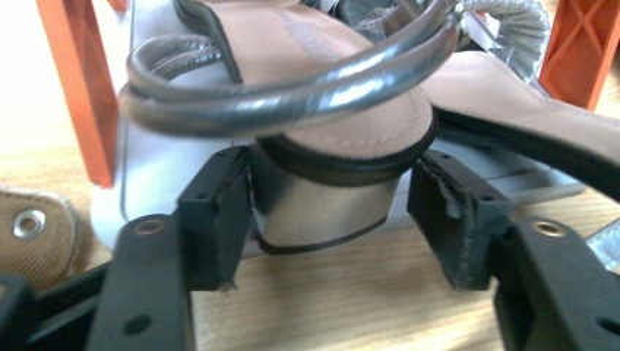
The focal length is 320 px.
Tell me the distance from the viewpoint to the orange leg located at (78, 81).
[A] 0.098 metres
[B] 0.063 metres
A
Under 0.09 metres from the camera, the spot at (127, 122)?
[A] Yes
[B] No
B
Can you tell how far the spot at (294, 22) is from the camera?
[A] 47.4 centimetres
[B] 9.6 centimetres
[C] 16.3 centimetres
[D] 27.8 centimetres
B
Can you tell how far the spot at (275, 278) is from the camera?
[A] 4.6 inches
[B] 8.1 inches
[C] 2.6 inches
A
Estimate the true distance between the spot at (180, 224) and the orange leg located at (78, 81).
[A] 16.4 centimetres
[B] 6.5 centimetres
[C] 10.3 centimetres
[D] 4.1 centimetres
B
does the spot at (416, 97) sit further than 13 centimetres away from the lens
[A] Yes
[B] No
B
